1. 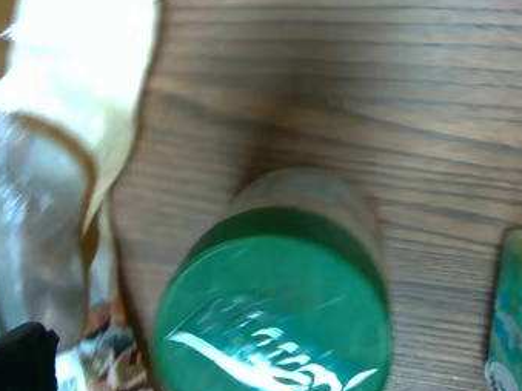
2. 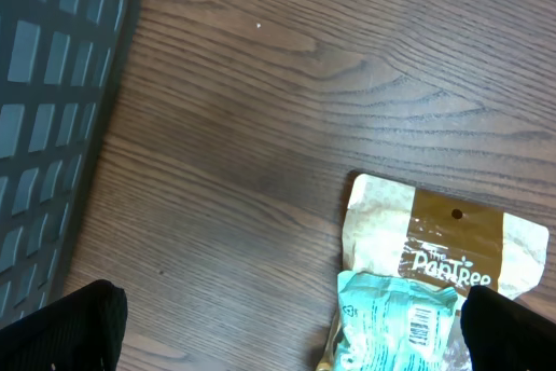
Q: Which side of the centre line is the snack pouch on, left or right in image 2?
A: right
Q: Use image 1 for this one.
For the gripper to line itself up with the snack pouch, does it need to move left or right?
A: left
